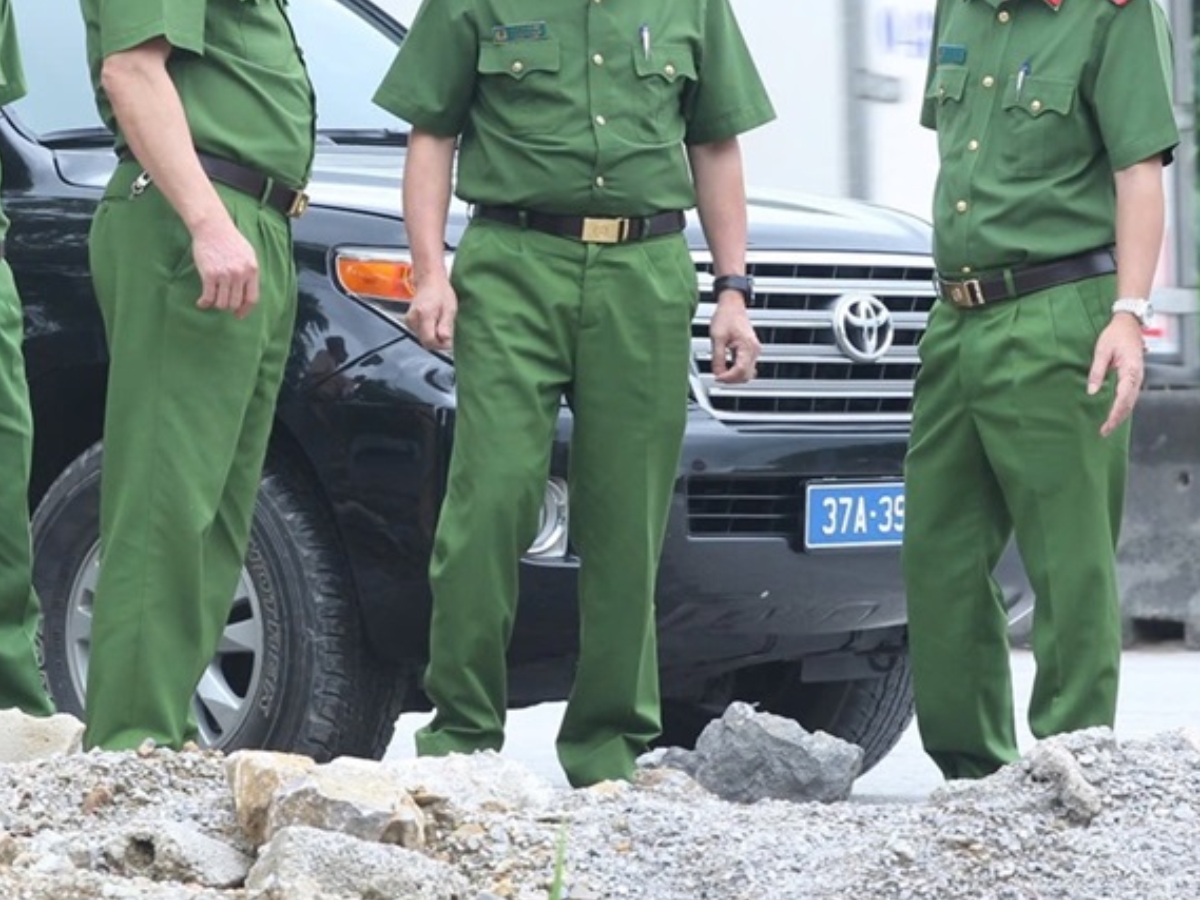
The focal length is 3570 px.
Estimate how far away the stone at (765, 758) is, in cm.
627.0
